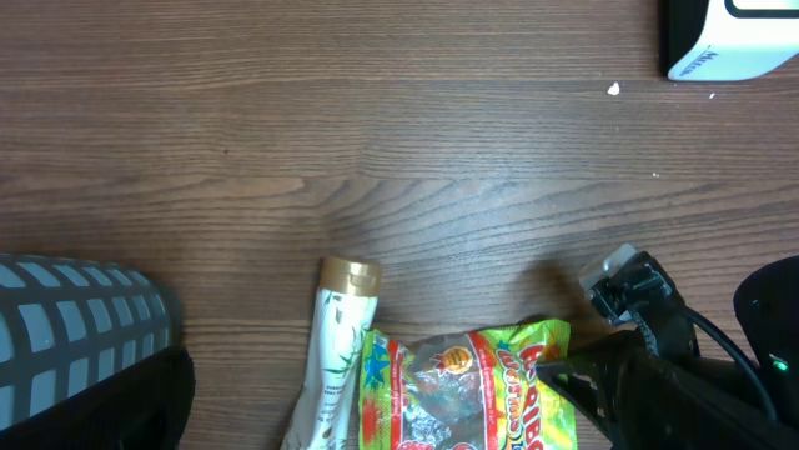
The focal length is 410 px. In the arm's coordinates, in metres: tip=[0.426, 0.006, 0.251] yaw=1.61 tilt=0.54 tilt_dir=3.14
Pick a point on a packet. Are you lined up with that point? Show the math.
Packet: pixel (453, 395)
Spot straight below the gripper: (393, 289)
Gap right in the picture ~ 0.046 m
Gap up in the picture ~ -0.077 m
Picture right, in the arm's axes = (cos(yaw), sin(yaw)) = (cos(1.61), sin(1.61)) = (-0.039, 0.999)
Picture up, in the arm's axes = (-sin(yaw), cos(yaw)) = (-0.999, -0.039)
Move = gap right * picture right + gap up * picture up = 0.046 * (-0.039, 0.999) + (-0.077) * (-0.999, -0.039) = (0.075, 0.049) m
New position = tip + move = (0.426, 0.006) + (0.075, 0.049) = (0.501, 0.055) m
Length of the move = sqrt(0.075**2 + 0.049**2) = 0.090 m
Lined up (within 0.02 m)? 0.090 >= 0.02, so no
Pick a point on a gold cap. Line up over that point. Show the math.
Gold cap: pixel (351, 276)
Spot straight below the gripper: (393, 289)
Gap right in the picture ~ -0.032 m
Gap up in the picture ~ 0.013 m
Picture right, in the arm's axes = (cos(yaw), sin(yaw)) = (cos(1.61), sin(1.61)) = (-0.039, 0.999)
Picture up, in the arm's axes = (-sin(yaw), cos(yaw)) = (-0.999, -0.039)
Move = gap right * picture right + gap up * picture up = -0.032 * (-0.039, 0.999) + 0.013 * (-0.999, -0.039) = (-0.012, -0.032) m
New position = tip + move = (0.426, 0.006) + (-0.012, -0.032) = (0.414, -0.026) m
Length of the move = sqrt((-0.012)**2 + (-0.032)**2) = 0.034 m
Already lined up (within 0.02 m)? 0.034 >= 0.02, so no
